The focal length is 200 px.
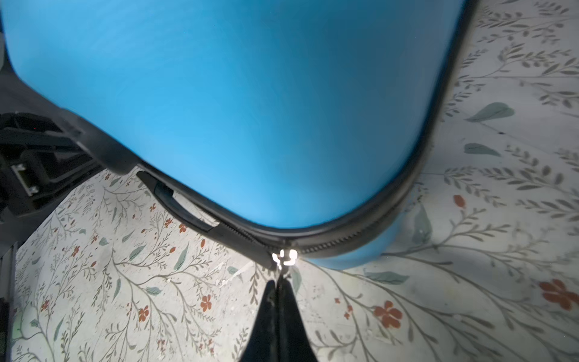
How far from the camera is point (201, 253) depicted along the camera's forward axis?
23.7 centimetres

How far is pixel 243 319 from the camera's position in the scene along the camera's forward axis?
179 millimetres

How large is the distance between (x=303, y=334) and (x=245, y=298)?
0.470 feet

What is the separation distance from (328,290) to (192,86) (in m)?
0.167

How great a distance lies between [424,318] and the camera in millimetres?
131

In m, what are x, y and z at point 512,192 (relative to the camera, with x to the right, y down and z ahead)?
(0.166, 0.010, 0.144)

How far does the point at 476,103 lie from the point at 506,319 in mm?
165

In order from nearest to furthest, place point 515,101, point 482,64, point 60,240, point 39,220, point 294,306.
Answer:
point 294,306 → point 515,101 → point 482,64 → point 60,240 → point 39,220

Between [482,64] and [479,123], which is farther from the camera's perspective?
[482,64]

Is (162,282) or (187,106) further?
(162,282)

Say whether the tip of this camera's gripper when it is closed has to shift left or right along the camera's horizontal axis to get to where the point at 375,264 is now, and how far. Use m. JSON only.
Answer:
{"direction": "right", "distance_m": 0.076}

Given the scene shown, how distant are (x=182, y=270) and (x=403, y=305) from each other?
0.220 meters

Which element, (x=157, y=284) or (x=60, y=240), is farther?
(x=60, y=240)

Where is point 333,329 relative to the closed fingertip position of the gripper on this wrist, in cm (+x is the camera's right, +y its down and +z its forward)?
(4.1, 5.4, 5.4)

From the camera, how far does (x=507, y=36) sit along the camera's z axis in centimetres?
20.8

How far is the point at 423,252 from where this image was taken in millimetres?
149

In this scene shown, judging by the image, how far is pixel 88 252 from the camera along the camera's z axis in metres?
0.340

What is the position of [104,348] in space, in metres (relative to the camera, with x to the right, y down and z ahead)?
(-0.196, 0.181, 0.227)

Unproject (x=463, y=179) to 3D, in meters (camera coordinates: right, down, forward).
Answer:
(0.147, 0.002, 0.161)

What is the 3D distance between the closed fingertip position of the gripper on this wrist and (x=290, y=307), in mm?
22

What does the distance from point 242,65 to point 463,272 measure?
17.9 centimetres

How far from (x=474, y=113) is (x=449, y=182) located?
72 millimetres

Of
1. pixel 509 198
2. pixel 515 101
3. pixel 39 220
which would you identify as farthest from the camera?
pixel 39 220

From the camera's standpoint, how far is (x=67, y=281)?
324 millimetres

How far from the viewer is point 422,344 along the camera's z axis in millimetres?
126

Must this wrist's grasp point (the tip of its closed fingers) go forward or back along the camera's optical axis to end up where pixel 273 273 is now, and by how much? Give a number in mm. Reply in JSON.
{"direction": "forward", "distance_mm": 92}

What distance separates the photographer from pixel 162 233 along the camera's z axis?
0.284 m
